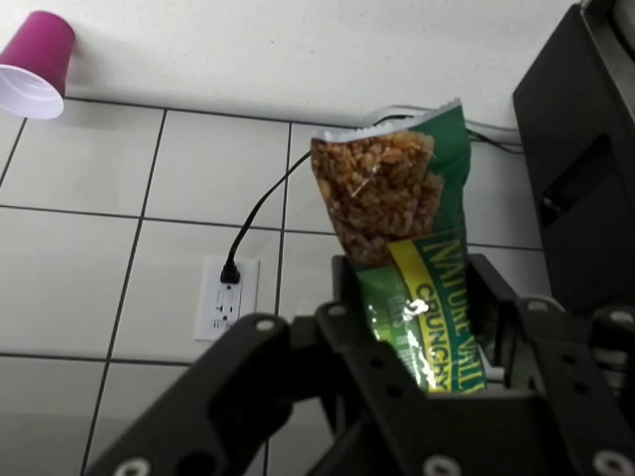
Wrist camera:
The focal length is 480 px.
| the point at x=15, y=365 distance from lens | 58.9 cm |
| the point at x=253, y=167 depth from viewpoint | 75.5 cm |
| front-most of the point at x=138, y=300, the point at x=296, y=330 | the point at x=296, y=330 |
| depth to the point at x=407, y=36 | 63.6 cm |
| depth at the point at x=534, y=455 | 8.1 cm |
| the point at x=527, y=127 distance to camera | 67.9 cm |
